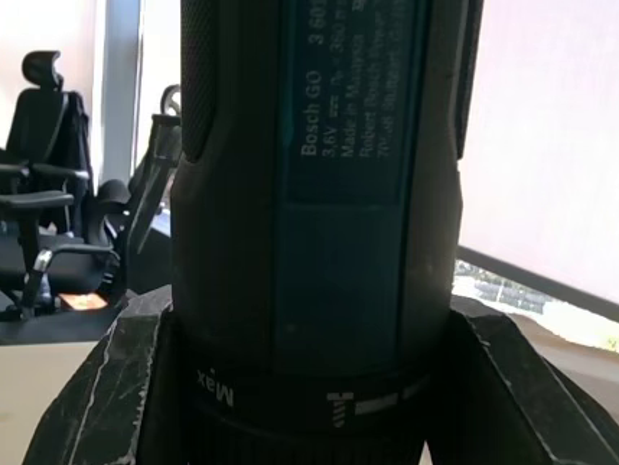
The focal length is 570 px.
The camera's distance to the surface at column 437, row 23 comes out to 6.2 centimetres.
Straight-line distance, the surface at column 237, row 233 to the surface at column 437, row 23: 3.2 centimetres.
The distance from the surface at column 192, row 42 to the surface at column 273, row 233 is 2.4 centimetres.
